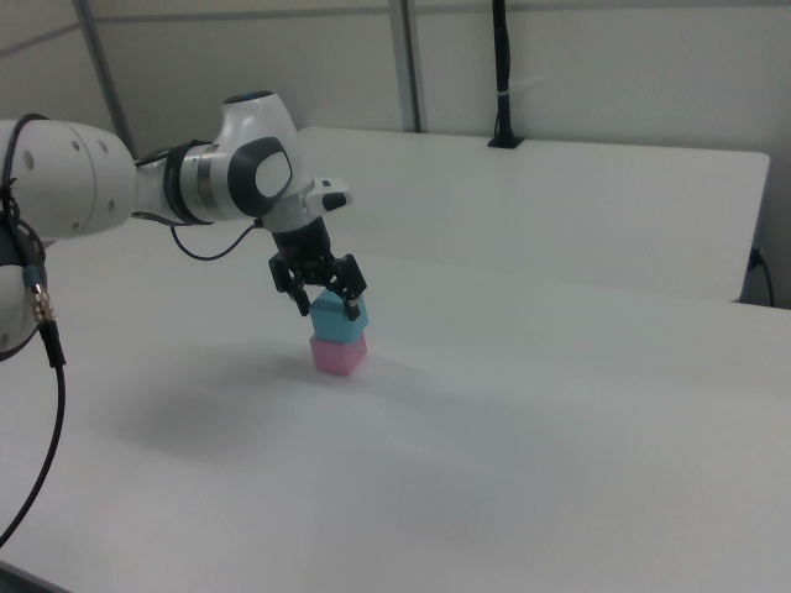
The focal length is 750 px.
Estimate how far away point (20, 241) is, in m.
0.586
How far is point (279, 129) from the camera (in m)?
0.953
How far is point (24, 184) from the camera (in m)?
0.622
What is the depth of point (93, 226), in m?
0.704
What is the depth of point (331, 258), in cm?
106.6
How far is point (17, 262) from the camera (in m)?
0.571
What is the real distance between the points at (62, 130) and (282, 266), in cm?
47.2
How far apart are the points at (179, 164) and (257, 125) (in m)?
0.106
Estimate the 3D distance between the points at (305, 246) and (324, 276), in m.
0.059
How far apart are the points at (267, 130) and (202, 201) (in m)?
0.123
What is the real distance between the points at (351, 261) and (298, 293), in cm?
12.6
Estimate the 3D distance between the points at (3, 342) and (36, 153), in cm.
16.9
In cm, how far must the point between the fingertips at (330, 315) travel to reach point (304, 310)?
4.5
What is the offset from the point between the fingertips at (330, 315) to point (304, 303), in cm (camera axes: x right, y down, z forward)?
-4.1, -1.9, 1.5
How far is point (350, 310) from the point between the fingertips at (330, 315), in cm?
5.3
